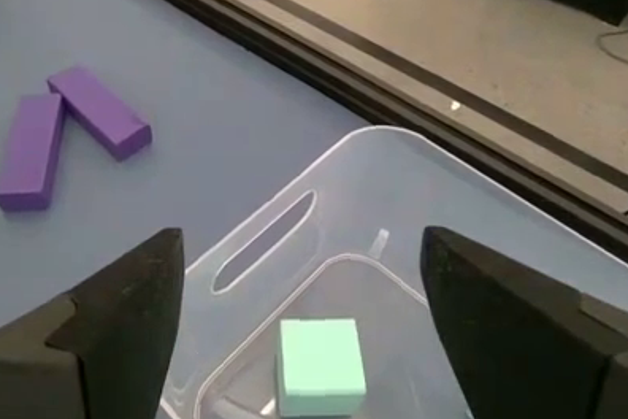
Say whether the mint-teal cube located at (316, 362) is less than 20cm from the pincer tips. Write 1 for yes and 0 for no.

1

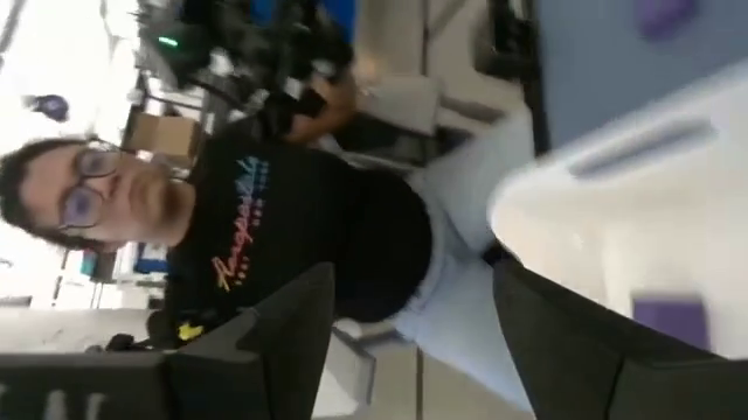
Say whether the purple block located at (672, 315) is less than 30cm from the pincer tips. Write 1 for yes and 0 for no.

1

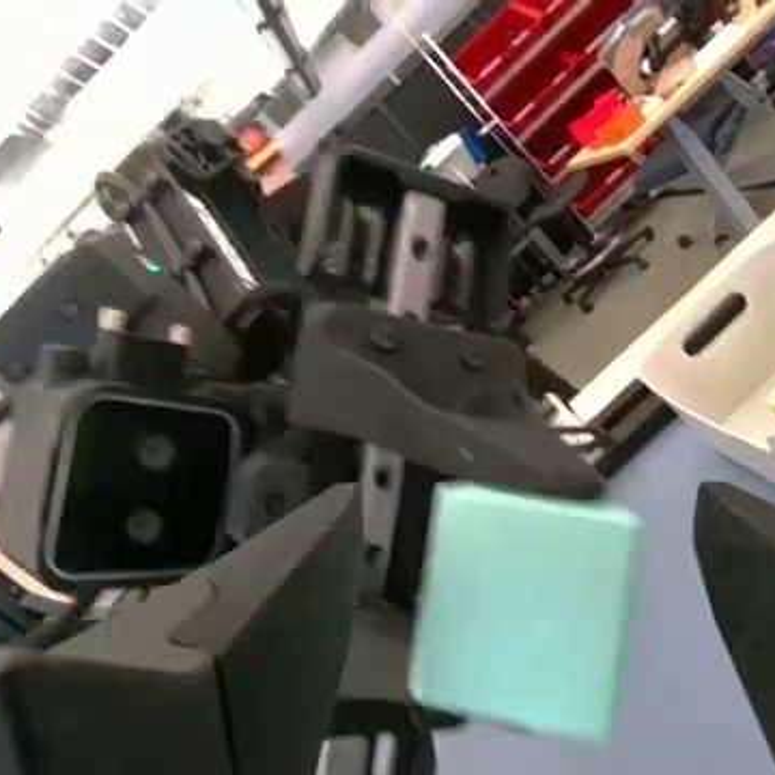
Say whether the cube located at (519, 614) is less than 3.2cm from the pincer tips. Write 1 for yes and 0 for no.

1

